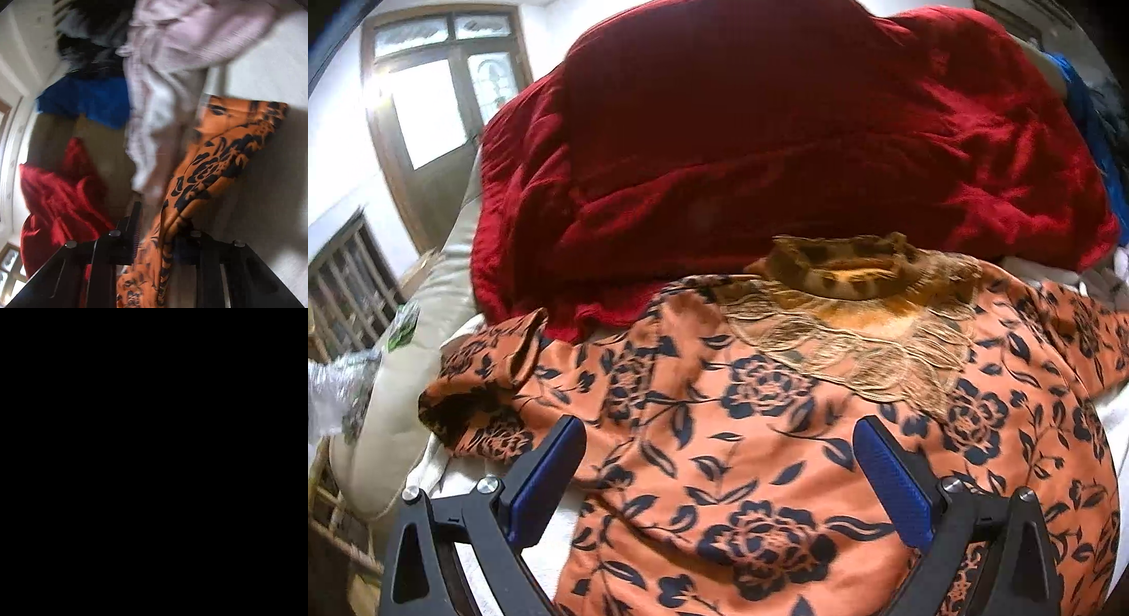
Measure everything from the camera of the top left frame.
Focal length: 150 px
Operator: If I'm looking through this camera, how far away is point column 67, row 216?
Robot: 260 millimetres.
Operator: Can you see whether point column 47, row 122 or point column 139, row 78 is farther from the camera?
Robot: Point column 47, row 122.
Operator: Relative to the camera, is point column 104, row 126 farther off than point column 83, row 197?
Robot: Yes.
Operator: For this photo, is point column 84, row 258 or point column 149, row 128 closer to the camera?
Robot: Point column 84, row 258.
Operator: I need the actual distance from point column 84, row 258 to point column 83, row 197, not the on-screen one.
Robot: 182 millimetres.
